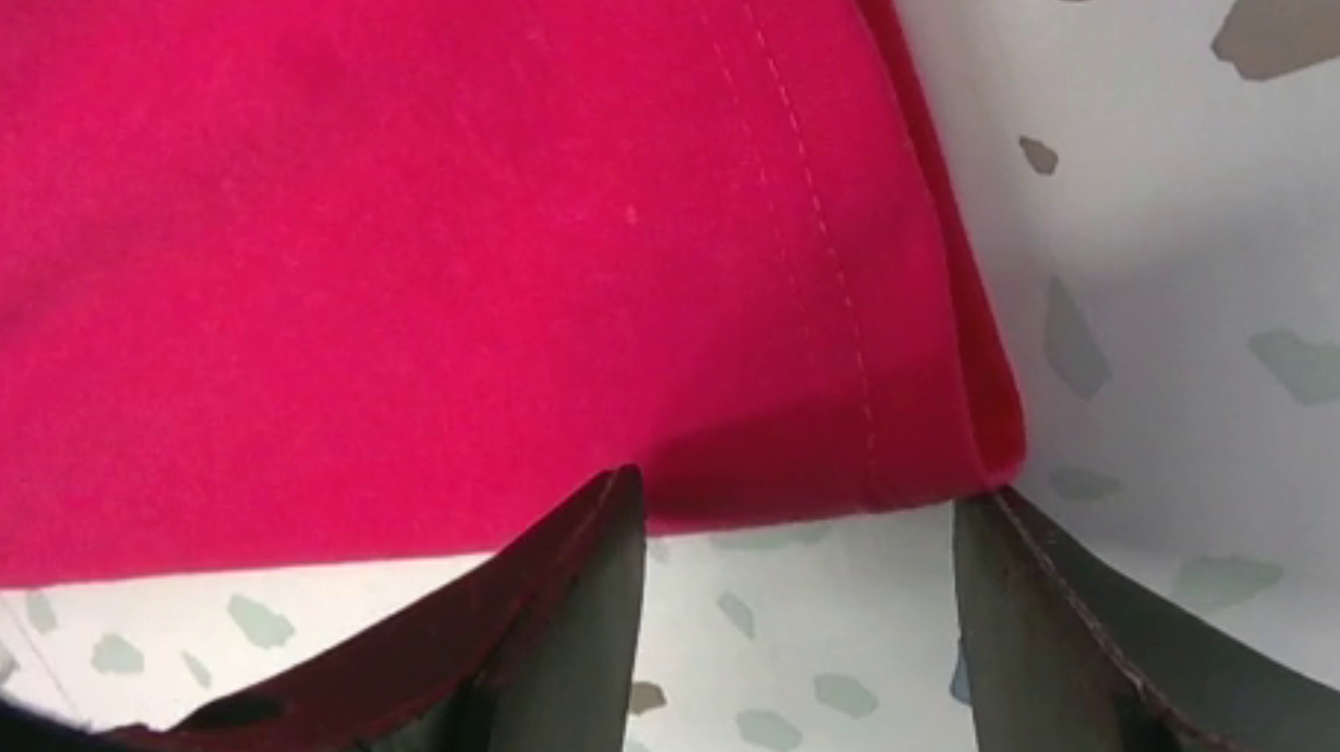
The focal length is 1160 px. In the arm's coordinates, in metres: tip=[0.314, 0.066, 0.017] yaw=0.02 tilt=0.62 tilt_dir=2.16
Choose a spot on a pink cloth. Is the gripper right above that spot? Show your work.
Pink cloth: at (389, 124)
Where the gripper would land: (808, 488)
Gap right in the picture ≈ -0.058 m
Gap up in the picture ≈ 0.045 m
Picture right, in the arm's axes = (cos(yaw), sin(yaw)) = (cos(0.02), sin(0.02)) = (1.000, 0.020)
Picture up, in the arm's axes = (-sin(yaw), cos(yaw)) = (-0.020, 1.000)
Move = gap right * picture right + gap up * picture up = -0.058 * (1.000, 0.020) + 0.045 * (-0.020, 1.000) = (-0.059, 0.044) m
Target = tip + move = (0.314, 0.066) + (-0.059, 0.044) = (0.255, 0.110) m
Length of the move = sqrt((-0.059)^2 + 0.044^2) = 0.074 m
Lined up (within 0.02 m)? 0.074 >= 0.02, so no
